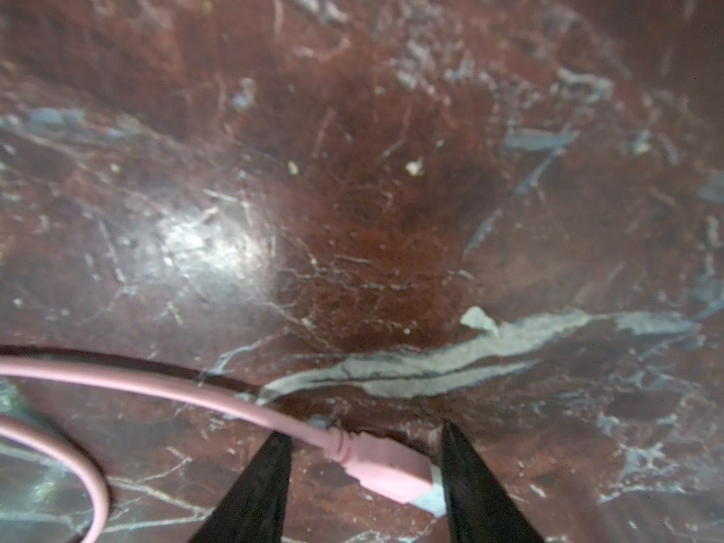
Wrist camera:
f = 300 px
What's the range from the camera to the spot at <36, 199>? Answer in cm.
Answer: 6.2 centimeters
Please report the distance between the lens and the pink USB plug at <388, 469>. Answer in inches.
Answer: 3.7 inches
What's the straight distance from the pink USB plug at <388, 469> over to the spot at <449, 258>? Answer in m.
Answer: 0.066 meters
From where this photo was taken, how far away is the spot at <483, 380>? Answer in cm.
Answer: 8.6 centimeters
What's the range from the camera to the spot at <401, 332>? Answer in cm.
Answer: 7.8 centimeters
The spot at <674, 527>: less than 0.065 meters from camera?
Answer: no
